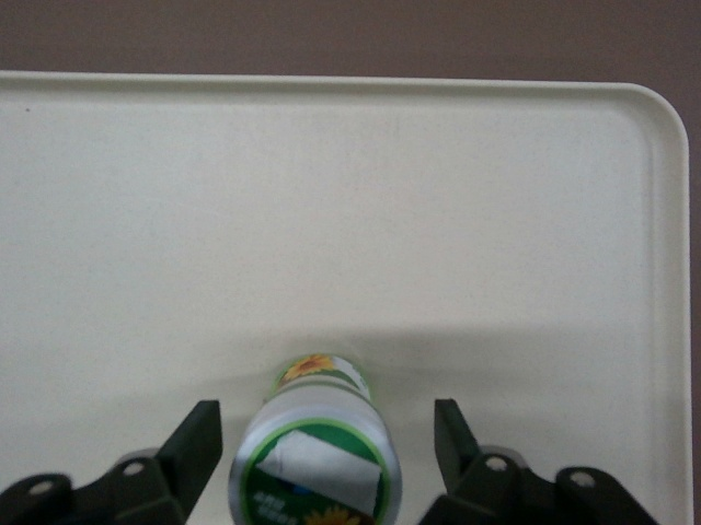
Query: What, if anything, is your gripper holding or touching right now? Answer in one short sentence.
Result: My gripper doesn't appear to be holding anything; its fingers are open on either side of a white container with a green label.
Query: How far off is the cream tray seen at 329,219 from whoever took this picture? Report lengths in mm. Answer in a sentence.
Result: The cream tray seen at 329,219 sits about 218 millimeters away.
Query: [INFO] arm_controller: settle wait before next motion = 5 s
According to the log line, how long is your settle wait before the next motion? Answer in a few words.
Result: 5 seconds
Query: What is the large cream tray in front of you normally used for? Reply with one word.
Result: Carrying
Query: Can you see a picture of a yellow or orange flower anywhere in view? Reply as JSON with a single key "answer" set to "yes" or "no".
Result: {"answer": "yes"}
